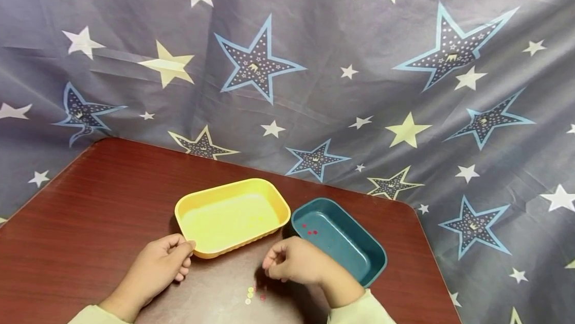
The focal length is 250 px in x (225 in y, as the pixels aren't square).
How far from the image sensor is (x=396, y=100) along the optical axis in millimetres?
547

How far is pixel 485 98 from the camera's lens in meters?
0.54

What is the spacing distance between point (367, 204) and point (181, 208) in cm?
55.9

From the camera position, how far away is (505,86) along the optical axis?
1.709 feet

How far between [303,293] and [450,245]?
1.451 ft

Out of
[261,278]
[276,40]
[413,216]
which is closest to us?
[276,40]

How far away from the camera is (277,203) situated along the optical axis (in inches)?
24.84

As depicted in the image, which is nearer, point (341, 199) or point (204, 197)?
point (204, 197)

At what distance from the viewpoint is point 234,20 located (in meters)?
0.46

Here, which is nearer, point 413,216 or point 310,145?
point 310,145

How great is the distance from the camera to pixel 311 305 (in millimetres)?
579

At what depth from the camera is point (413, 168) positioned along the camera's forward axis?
0.75 m

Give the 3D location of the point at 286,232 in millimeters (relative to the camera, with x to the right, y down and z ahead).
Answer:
(-1, 204, 648)

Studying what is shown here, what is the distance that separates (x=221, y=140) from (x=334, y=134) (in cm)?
31.1

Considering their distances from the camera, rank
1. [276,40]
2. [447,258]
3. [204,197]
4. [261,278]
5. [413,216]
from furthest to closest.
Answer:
[413,216] > [447,258] > [204,197] > [261,278] > [276,40]

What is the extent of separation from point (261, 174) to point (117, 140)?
415 millimetres

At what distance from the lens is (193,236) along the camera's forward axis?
57.9 cm

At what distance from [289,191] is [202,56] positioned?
0.47 meters

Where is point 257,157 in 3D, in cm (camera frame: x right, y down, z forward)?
(-8.8, -1.6, 75.4)

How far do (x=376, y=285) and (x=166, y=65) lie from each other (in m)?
0.73

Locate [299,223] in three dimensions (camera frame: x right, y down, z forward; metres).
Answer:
(0.033, 0.183, 0.660)

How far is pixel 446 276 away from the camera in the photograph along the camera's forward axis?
66.9 cm

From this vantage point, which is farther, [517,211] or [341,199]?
[341,199]
